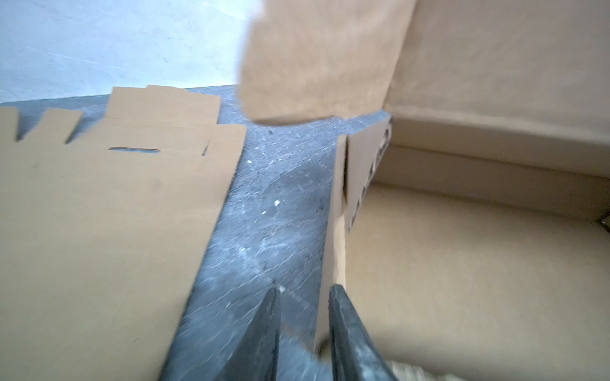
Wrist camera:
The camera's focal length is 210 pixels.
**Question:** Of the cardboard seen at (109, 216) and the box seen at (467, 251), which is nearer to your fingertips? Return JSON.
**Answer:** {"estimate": "box"}

